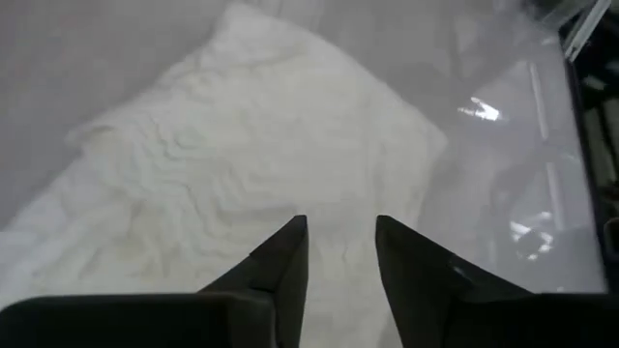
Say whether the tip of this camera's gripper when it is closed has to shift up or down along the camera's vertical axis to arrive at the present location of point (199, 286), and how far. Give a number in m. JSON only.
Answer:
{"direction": "down", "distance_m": 0.050}

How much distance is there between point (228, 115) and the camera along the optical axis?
255 millimetres

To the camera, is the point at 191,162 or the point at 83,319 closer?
the point at 83,319

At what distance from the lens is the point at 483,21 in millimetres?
447

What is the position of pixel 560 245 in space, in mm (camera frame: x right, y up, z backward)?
(251, -69, -313)

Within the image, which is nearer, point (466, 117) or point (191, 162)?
point (191, 162)

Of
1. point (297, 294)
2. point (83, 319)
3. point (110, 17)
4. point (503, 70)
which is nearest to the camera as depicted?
point (83, 319)

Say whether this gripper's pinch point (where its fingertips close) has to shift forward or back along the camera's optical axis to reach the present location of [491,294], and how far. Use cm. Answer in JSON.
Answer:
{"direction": "back", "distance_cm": 5.3}

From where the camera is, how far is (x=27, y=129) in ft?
0.685

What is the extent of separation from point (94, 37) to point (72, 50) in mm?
21

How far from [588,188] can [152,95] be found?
0.475 metres

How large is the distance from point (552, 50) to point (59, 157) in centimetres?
62.9

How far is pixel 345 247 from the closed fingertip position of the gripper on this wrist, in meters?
0.127

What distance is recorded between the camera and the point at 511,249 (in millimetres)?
287

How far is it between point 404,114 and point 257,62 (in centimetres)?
15.1

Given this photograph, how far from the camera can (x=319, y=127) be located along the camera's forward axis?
0.899 feet

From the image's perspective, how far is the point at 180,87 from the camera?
0.253 m

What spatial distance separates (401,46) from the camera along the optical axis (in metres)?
0.364

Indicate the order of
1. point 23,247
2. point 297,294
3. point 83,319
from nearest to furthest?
point 83,319
point 297,294
point 23,247

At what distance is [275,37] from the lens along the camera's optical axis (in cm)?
30.7

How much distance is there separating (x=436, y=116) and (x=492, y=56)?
0.561 feet

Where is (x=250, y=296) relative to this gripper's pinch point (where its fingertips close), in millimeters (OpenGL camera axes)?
(-20, -1, 57)

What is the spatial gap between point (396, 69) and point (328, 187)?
176 millimetres

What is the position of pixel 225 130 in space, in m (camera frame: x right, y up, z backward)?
(-0.069, 0.037, -0.249)

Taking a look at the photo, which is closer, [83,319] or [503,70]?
[83,319]

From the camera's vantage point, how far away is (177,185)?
0.722 feet

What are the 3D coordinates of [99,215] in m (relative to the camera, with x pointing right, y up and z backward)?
(-0.137, -0.024, -0.199)
